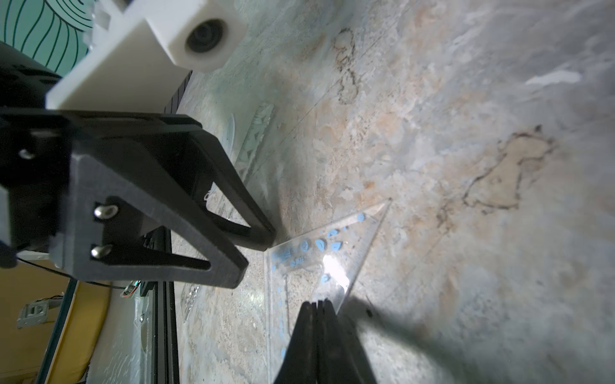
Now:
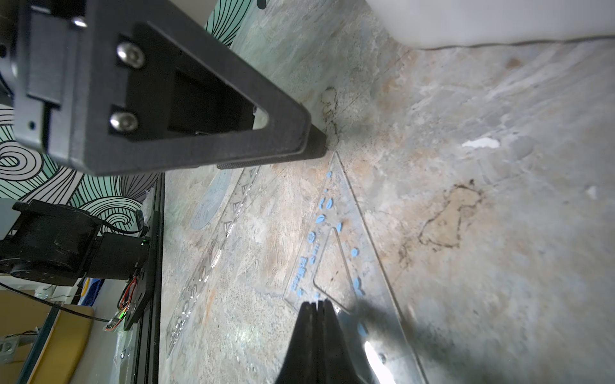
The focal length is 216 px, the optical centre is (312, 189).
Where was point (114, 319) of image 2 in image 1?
[130, 286]
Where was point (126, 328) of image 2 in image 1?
[142, 295]
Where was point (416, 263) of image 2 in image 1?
[460, 227]
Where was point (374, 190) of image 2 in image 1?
[405, 146]
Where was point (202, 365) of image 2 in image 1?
[218, 331]
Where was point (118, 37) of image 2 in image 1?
moved
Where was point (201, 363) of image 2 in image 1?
[218, 328]
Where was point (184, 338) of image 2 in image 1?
[199, 304]
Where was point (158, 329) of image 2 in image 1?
[173, 295]
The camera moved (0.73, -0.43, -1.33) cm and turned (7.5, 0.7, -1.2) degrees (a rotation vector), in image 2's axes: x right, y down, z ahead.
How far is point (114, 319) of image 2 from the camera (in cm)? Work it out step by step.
In image 1: (130, 286)
Lens distortion: small, but non-square pixels can throw off triangulation
Depth ≈ 30.8 cm
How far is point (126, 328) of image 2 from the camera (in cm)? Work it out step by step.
In image 1: (142, 295)
Lens distortion: small, but non-square pixels can throw off triangulation
Depth ≈ 29.2 cm
